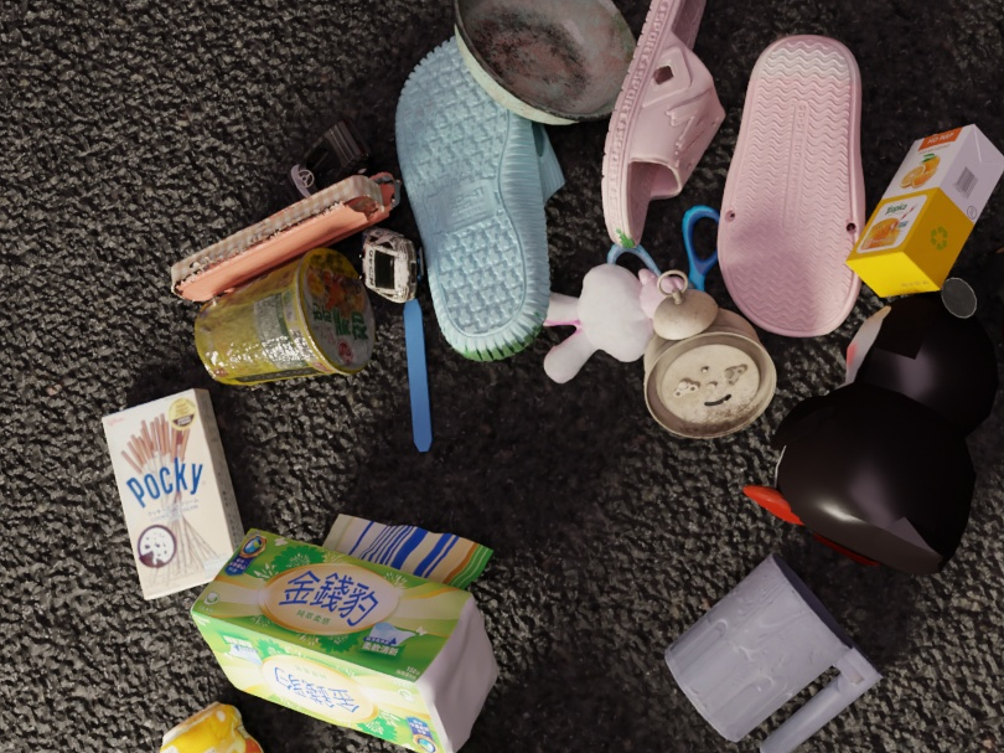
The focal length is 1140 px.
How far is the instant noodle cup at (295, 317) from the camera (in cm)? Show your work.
Edges: (195, 317), (374, 316)
Actual size ≈ 13.6 cm
Size in pixels = √((374 - 195)² + (317 - 316)²) = 179 px
Depth = focal length · actual size / size in pixels = 1140 · 13.6 / 179 = 86.6 cm
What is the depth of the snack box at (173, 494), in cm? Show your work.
Edges: (153, 401), (198, 587)
Actual size ≈ 15.0 cm
Size in pixels = √((198 - 153)² + (587 - 401)²) = 191 px
Depth = focal length · actual size / size in pixels = 1140 · 15.0 / 191 = 89.5 cm
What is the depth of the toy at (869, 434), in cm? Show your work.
Edges: (972, 320), (842, 554)
Actual size ≈ 18.0 cm
Size in pixels = √((972 - 842)² + (554 - 320)²) = 268 px
Depth = focal length · actual size / size in pixels = 1140 · 18.0 / 268 = 76.6 cm
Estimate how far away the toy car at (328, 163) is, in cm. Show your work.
Edges: (291, 184), (362, 140)
Actual size ≈ 6.5 cm
Size in pixels = √((362 - 291)² + (184 - 140)²) = 84 px
Depth = focal length · actual size / size in pixels = 1140 · 6.5 / 84 = 88.2 cm
